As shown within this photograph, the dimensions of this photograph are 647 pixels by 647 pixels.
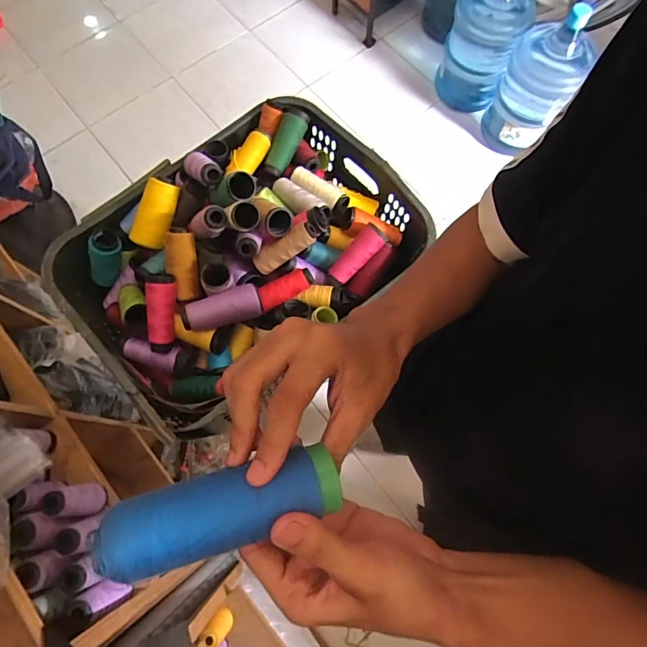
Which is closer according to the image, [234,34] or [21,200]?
[21,200]

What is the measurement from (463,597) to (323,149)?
0.76 metres

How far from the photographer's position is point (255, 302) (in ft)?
2.13

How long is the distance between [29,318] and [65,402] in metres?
0.26

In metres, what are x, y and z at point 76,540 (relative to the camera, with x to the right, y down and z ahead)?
(-0.340, 0.298, 0.598)

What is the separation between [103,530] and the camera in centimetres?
20.5

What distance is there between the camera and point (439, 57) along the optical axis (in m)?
1.77

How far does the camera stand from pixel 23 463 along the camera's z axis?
23.45 inches

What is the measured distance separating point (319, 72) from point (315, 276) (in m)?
1.39

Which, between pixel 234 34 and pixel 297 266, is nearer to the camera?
pixel 297 266

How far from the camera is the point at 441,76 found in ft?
5.46

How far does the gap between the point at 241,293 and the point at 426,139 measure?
1.33m

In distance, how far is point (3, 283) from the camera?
1.09 meters

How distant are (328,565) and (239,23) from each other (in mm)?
2207

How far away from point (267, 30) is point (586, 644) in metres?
2.20

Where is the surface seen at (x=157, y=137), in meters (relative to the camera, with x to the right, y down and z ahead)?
(-0.667, -0.747, 1.748)

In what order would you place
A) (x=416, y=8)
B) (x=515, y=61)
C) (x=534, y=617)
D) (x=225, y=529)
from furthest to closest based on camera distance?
(x=416, y=8), (x=515, y=61), (x=534, y=617), (x=225, y=529)

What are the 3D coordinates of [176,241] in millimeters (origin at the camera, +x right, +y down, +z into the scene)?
(-219, -123, 651)

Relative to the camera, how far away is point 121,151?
170.5 cm

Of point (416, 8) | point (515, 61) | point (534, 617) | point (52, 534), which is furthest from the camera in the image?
point (416, 8)

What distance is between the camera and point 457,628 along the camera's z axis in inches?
9.57

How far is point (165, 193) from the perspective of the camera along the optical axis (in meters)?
0.68

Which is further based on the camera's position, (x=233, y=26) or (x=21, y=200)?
(x=233, y=26)
